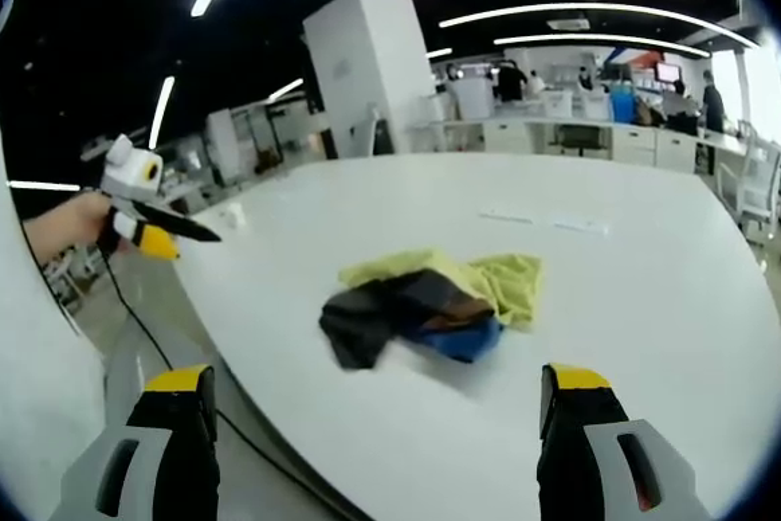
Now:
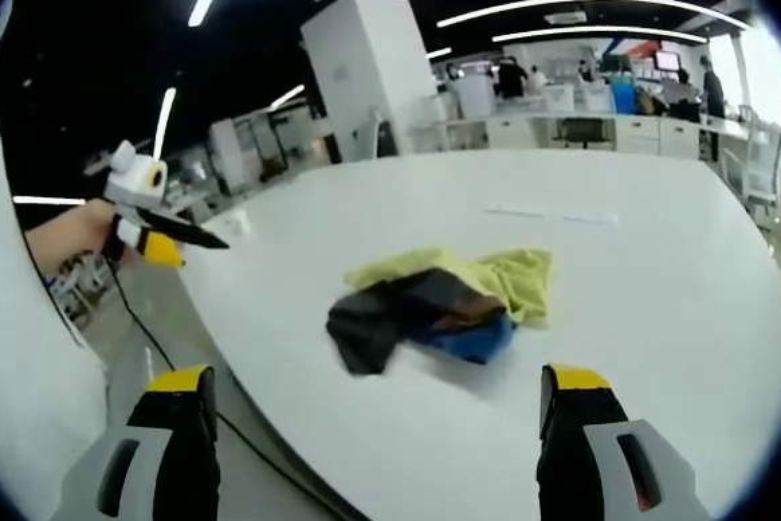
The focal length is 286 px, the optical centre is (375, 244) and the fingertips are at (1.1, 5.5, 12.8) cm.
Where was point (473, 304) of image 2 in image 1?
[462, 305]
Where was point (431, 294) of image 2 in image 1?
[422, 295]
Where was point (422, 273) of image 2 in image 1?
[414, 273]
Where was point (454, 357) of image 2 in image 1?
[443, 356]
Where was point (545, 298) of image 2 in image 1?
[532, 303]
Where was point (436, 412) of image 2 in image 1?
[425, 408]
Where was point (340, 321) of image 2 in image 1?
[333, 317]
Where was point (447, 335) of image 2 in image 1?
[437, 335]
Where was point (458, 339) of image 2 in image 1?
[447, 338]
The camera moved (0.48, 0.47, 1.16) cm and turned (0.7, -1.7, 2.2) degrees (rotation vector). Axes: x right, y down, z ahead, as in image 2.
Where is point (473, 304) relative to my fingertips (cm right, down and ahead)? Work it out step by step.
In image 1: (462, 305)
Lens distortion: small
Corrected for the turn = (462, 305) rotated by (-0.7, 1.7, -2.2) degrees = (474, 306)
Parallax in y = 306 − 304 = 2 px, too small to triangulate
Depth by eye ≈ 29.7 cm
Right of the camera ≈ 10.8 cm
Down from the camera ≈ 6.5 cm
From the fingertips = (right, down, depth) − fingertips = (10.8, 6.5, 29.7) − (1.1, 5.5, 12.8) = (9.7, 1.0, 16.9) cm
Between the fingers? no
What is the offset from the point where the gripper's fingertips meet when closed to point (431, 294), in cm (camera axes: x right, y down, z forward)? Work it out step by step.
In image 1: (422, 295)
Lens distortion: small
Corrected for the turn = (422, 295) rotated by (-0.7, 1.7, -2.2) degrees = (433, 297)
Parallax in y = 297 − 294 = 3 px, too small to triangulate
Depth by eye ≈ 31.3 cm
Right of the camera ≈ 6.3 cm
Down from the camera ≈ 5.6 cm
From the fingertips = (right, down, depth) − fingertips = (6.3, 5.6, 31.3) − (1.1, 5.5, 12.8) = (5.2, 0.1, 18.5) cm
Between the fingers? no
